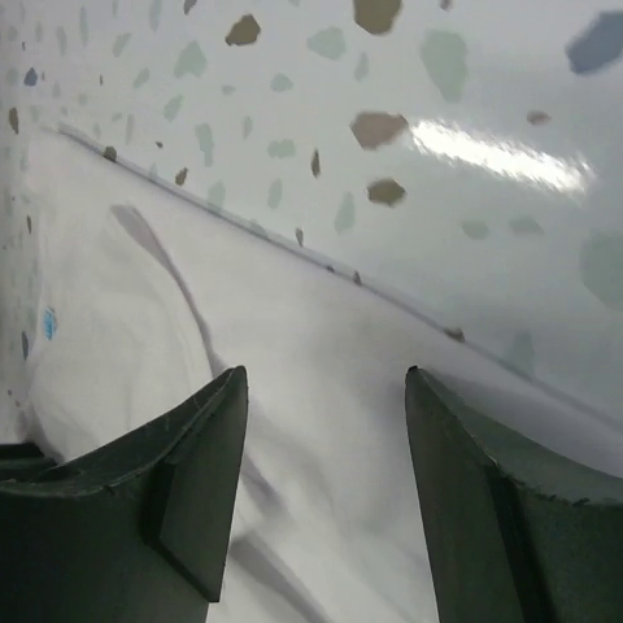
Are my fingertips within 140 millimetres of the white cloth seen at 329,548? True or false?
true
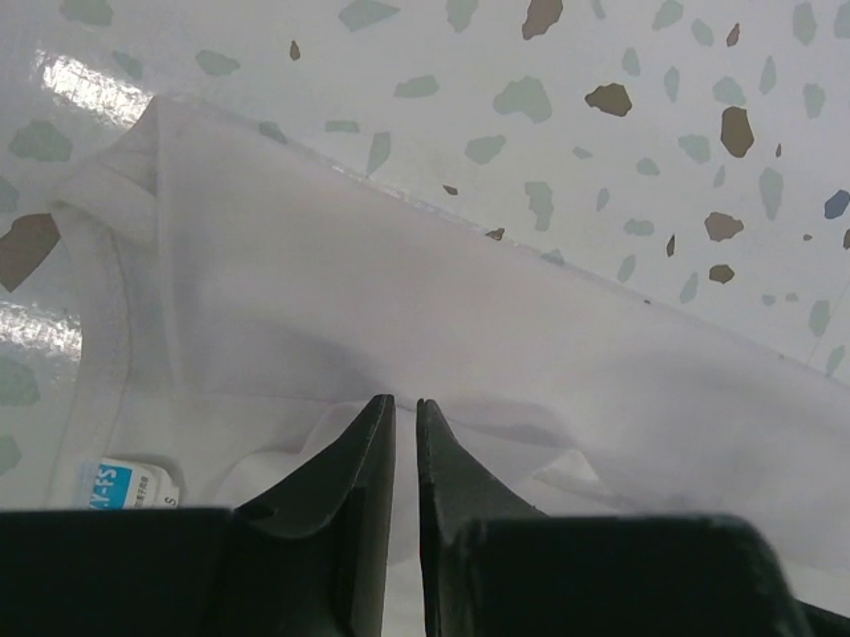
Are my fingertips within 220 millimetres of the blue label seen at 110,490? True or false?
true
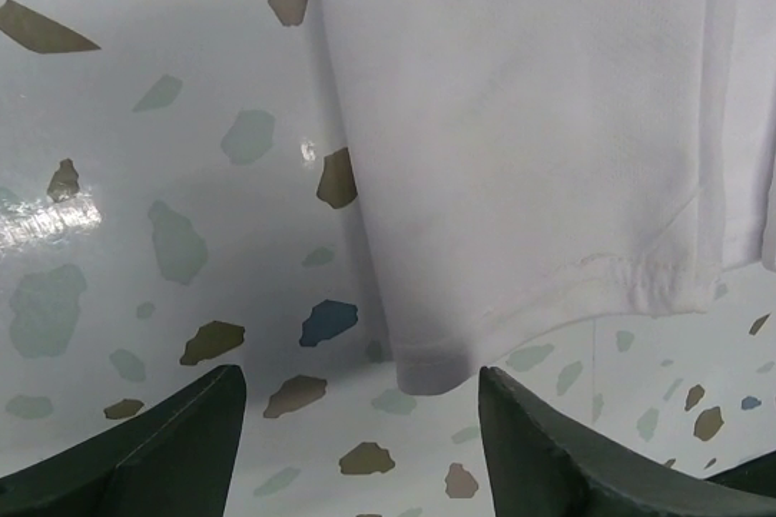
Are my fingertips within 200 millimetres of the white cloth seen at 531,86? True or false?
true
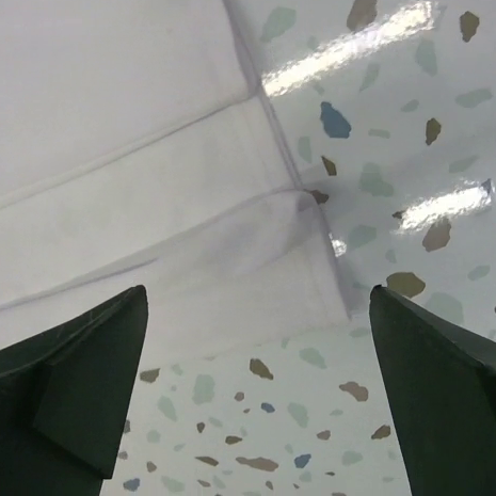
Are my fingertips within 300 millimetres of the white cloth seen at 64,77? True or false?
true
